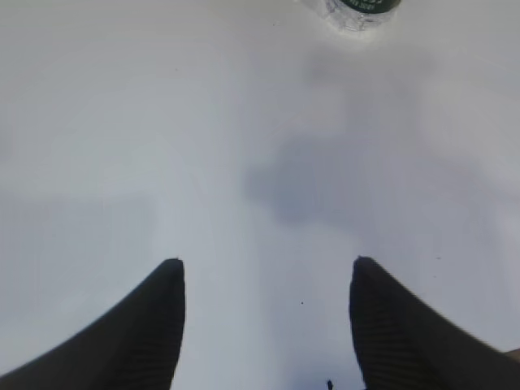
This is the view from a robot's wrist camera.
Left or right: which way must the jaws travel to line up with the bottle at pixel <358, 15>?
right
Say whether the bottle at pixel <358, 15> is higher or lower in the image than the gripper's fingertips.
higher
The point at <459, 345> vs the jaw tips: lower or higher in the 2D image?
lower
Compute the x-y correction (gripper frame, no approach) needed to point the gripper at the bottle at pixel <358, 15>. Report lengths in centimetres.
right by 7.0 centimetres, up by 8.1 centimetres
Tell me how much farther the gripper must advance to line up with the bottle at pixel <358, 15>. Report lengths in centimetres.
22.8 centimetres
